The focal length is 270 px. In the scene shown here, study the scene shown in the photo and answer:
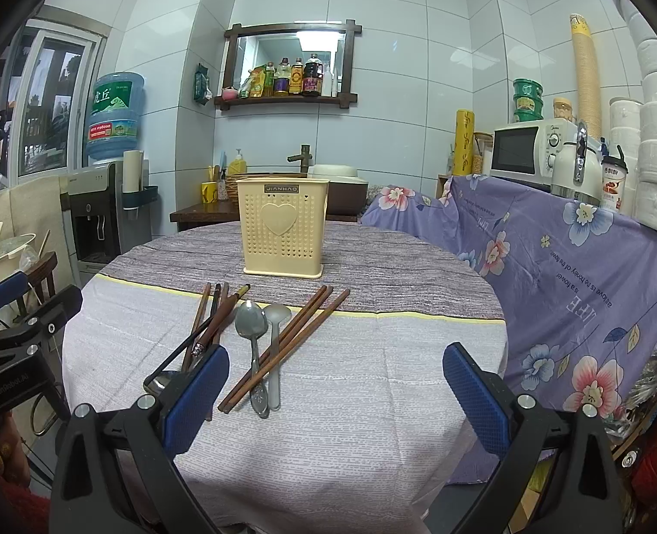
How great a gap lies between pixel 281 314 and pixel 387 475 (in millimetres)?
215

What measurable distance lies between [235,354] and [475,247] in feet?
3.12

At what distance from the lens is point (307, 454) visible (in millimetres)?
148

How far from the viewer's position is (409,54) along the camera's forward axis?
3.574ft

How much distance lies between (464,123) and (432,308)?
1159 mm

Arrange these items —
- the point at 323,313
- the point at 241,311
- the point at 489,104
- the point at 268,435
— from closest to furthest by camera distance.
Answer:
the point at 268,435
the point at 241,311
the point at 323,313
the point at 489,104

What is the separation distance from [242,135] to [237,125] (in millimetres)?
68

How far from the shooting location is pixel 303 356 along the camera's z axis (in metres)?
0.25

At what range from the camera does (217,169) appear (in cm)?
128.6

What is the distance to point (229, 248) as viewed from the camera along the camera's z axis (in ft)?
1.80

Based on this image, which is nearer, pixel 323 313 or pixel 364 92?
pixel 323 313

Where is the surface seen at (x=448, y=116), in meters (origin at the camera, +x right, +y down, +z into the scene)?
(0.675, -0.861, 1.222)

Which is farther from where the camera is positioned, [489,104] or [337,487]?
[489,104]

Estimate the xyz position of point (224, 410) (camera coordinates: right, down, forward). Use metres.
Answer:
(-0.081, 0.112, 0.174)

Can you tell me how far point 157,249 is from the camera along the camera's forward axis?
0.53 metres

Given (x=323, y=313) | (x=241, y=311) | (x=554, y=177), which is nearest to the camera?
(x=241, y=311)

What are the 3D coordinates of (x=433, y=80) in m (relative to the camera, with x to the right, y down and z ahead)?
(0.585, -1.061, 1.144)

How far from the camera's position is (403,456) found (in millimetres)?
147

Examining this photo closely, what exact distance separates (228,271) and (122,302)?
192 millimetres

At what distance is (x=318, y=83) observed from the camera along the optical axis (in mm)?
1090

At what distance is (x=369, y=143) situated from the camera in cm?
130.3

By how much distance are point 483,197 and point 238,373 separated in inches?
40.59
